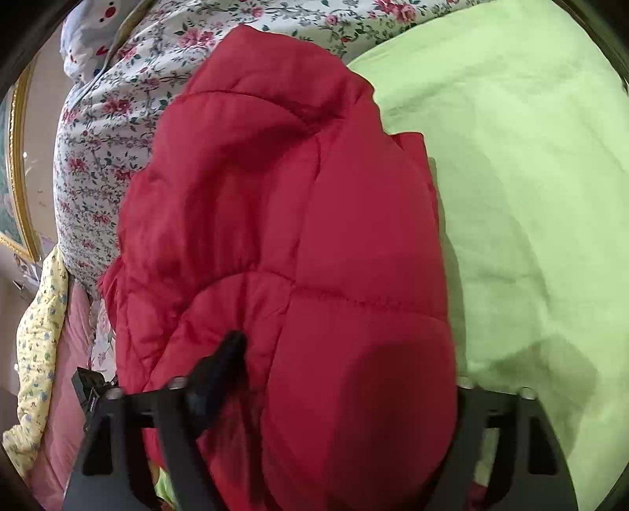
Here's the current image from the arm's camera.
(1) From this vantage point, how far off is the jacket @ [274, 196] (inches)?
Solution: 4.1 inches
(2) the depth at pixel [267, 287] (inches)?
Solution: 4.0 inches
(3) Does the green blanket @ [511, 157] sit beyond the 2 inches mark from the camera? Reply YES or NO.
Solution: YES
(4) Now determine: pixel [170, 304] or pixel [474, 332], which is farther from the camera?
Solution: pixel [170, 304]
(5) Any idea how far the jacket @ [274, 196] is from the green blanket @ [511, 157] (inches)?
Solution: 5.0 inches
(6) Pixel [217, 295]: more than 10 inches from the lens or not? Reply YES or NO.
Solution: NO
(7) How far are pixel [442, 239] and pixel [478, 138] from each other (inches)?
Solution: 2.7 inches
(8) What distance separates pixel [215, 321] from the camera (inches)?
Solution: 4.3 inches
